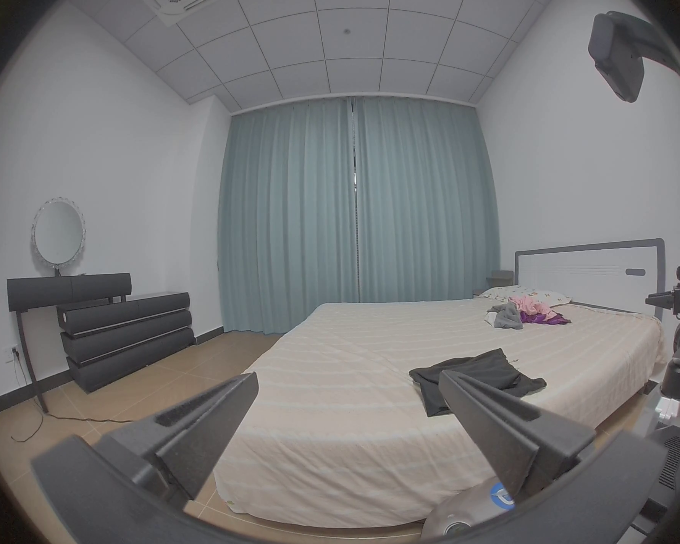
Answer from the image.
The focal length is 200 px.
Q1. Need depth of point (x=228, y=235) from the camera. (in metres) Roughly is fine.
A1. 2.2 metres

Q2. What depth does the camera see point (x=263, y=333) at? (in metres) Roughly is fine.
A2. 2.2 metres

Q3. What's the camera depth reading for point (x=215, y=135)? (in metres) Roughly is fine.
A3. 1.9 metres

